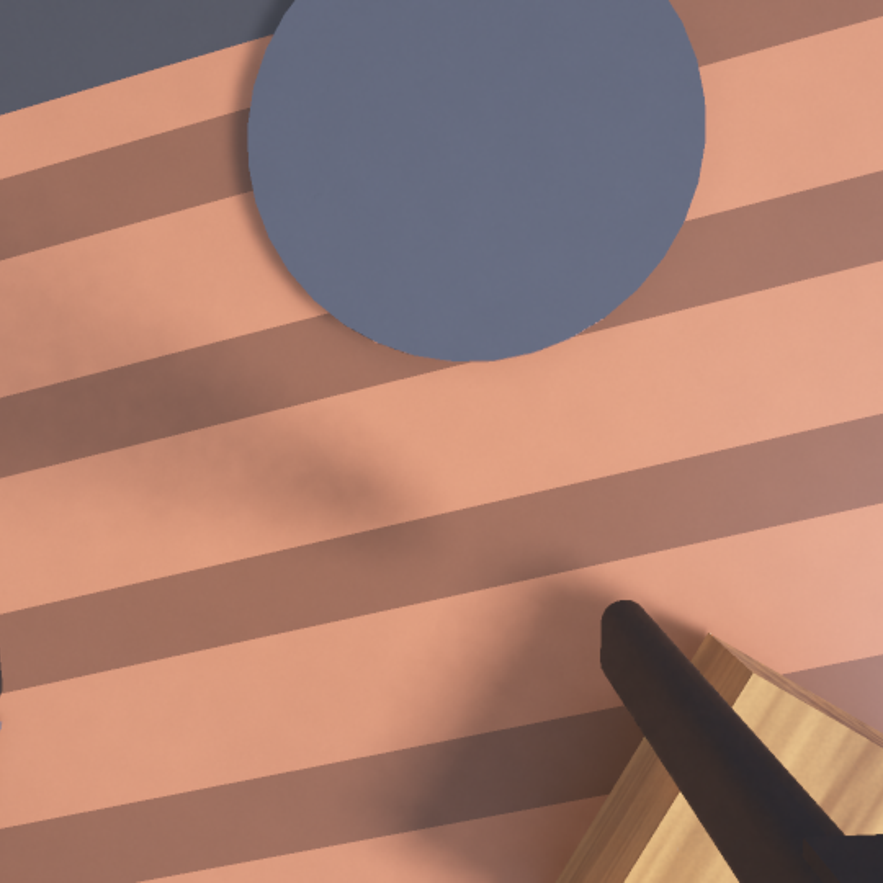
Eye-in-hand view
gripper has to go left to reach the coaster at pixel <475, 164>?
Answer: no
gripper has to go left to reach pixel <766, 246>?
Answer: no
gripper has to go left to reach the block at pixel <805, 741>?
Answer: no
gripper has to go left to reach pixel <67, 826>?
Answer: yes
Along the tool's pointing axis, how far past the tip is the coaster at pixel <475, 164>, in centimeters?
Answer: 5.3cm
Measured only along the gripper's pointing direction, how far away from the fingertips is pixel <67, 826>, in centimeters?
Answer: 4.6cm
